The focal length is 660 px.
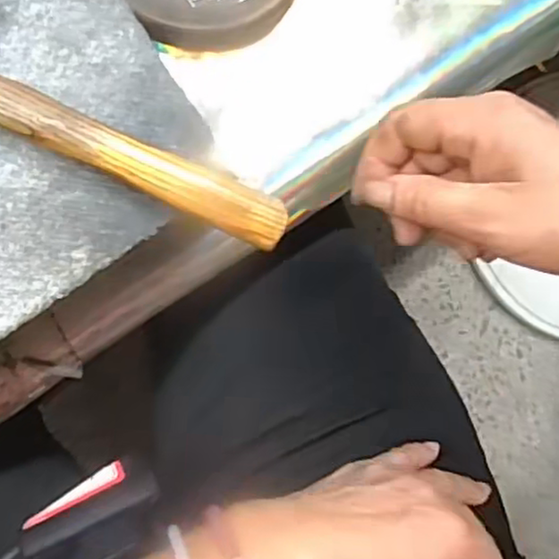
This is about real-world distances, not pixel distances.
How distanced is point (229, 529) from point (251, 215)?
155 millimetres

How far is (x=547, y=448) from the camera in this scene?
943mm

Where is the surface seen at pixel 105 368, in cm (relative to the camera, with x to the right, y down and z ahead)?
(-23.6, 12.0, 88.1)

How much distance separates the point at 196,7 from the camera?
309 mm

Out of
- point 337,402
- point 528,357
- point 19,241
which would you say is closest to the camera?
point 19,241

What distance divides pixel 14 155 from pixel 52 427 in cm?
66.6

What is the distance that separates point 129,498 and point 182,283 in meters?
0.11

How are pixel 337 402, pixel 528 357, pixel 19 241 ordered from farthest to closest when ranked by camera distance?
pixel 528 357 > pixel 337 402 > pixel 19 241

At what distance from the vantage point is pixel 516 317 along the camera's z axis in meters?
0.93

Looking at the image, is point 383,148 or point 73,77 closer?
point 73,77

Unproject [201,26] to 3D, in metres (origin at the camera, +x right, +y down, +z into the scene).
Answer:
(-0.038, -0.122, 0.309)

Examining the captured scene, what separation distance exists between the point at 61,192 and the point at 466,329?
2.482 ft

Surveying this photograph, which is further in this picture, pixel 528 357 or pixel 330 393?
pixel 528 357

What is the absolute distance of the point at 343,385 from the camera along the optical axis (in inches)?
25.47

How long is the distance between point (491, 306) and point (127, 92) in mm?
759

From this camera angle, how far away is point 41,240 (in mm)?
245

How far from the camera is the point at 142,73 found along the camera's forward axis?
0.26m

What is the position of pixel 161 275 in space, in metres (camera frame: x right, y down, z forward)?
(-0.058, -0.002, 0.318)

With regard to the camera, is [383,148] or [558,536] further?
[558,536]

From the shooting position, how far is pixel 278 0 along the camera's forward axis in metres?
0.32

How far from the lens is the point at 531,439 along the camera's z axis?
3.079 feet

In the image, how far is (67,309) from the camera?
301 millimetres
